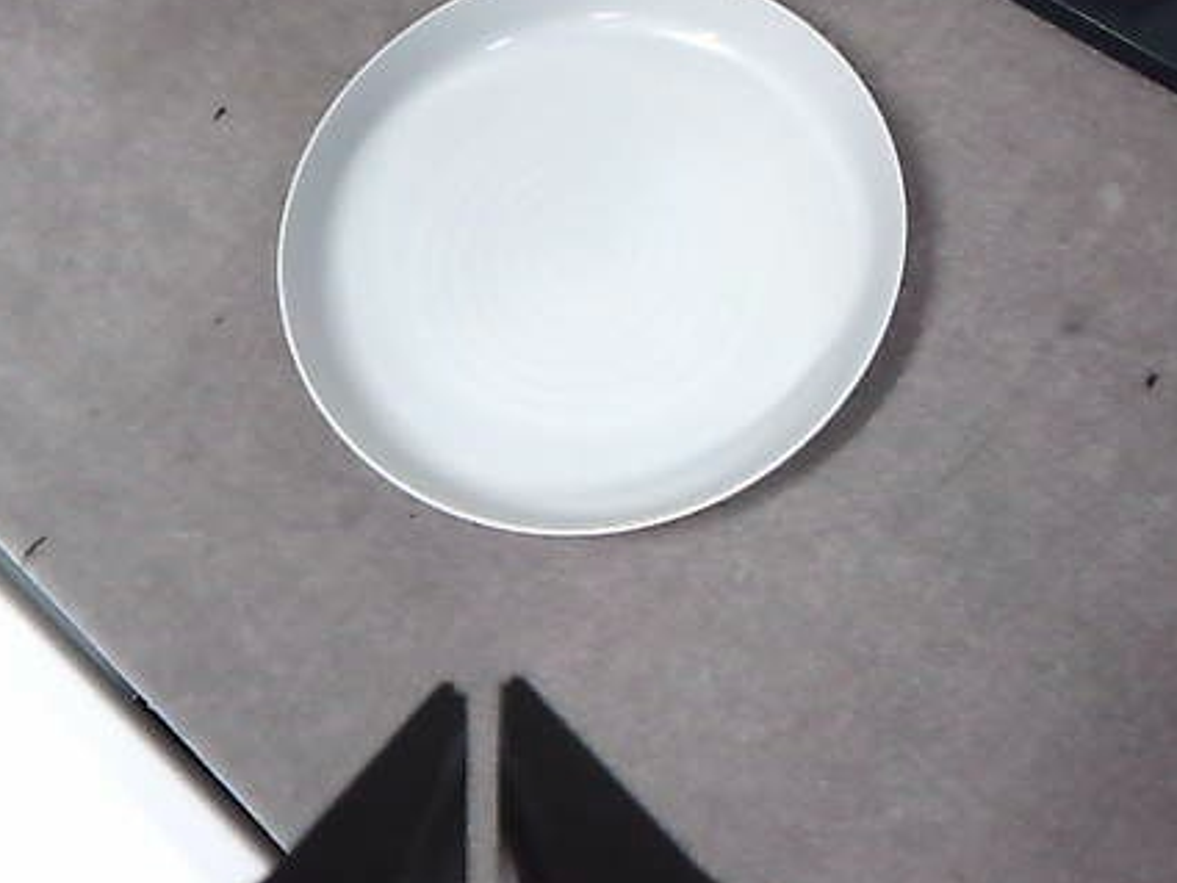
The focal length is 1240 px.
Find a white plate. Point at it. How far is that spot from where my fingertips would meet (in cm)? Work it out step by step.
Where the fingertips would meet: at (486, 722), depth ≈ 12.3 cm
White plate: at (594, 247), depth ≈ 38.1 cm
Forward = object depth - fingertip depth = 38.1 - 12.3 = 25.8 cm
Right of the fingertips ≈ 3.5 cm
Down from the fingertips ≈ -8.3 cm
Distance = sqrt(forward^2 + right^2 + down^2) = sqrt(25.8^2 + 3.5^2 + (-8.3)^2) = 27.3 cm
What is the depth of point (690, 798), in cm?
33.2
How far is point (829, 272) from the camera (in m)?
0.36
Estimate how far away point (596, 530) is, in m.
0.34
